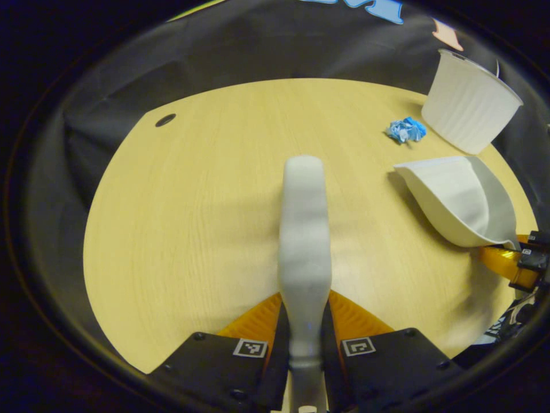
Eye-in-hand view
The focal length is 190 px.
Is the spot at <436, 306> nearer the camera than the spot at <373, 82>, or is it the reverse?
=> the spot at <436, 306>
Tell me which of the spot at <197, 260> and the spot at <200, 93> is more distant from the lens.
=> the spot at <200, 93>
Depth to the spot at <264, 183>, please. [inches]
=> 8 inches
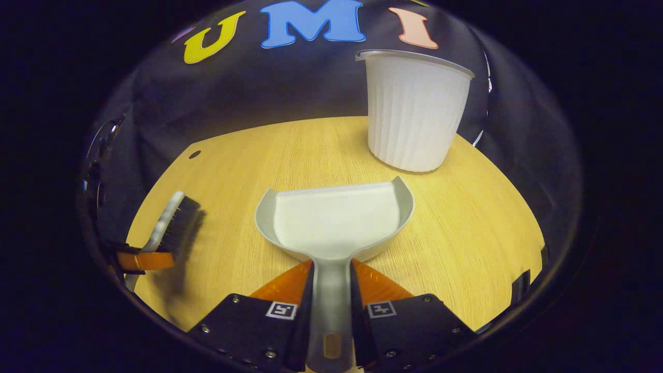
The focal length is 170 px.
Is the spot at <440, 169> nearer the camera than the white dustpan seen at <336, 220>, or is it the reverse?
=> the white dustpan seen at <336, 220>
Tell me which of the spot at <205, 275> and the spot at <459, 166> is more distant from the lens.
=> the spot at <459, 166>
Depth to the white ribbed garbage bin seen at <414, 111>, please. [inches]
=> 8 inches
